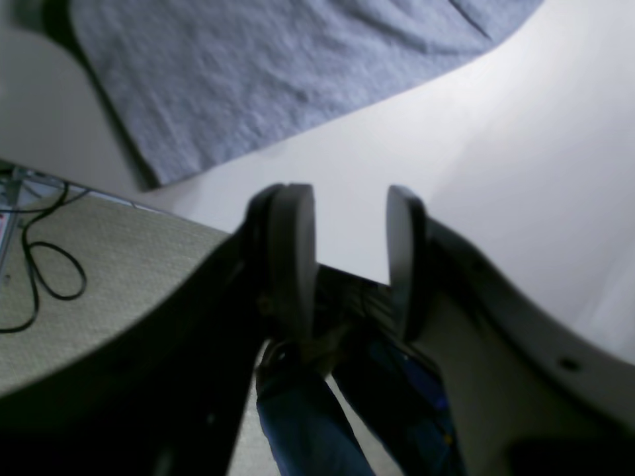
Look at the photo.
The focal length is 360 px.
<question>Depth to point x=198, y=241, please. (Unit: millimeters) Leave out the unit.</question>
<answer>988</answer>
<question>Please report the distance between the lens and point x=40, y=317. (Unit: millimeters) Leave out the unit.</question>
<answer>899</answer>
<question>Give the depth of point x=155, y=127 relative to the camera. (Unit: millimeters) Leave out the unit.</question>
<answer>195</answer>
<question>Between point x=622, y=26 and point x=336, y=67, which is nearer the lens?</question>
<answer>point x=336, y=67</answer>
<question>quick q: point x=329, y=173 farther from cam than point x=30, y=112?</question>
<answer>yep</answer>
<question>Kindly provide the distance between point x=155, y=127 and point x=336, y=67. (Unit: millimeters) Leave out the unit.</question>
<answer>110</answer>
